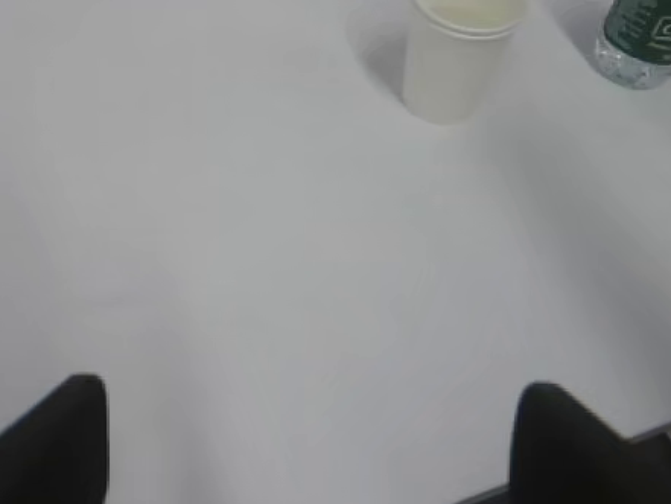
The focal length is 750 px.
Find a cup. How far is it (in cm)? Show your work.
Position in the image: (467, 8)
Opposite edges: (409, 39), (506, 49)
Apparent span = sqrt((506 - 409)^2 + (49 - 39)^2) = 98 px
True span ≈ 5.7 cm
Depth = focal length * true span / apparent span = 750 * 5.7 / 98 = 43.6 cm
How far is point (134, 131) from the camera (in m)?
0.464
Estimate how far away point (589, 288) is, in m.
0.412
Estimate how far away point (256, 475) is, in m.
0.336
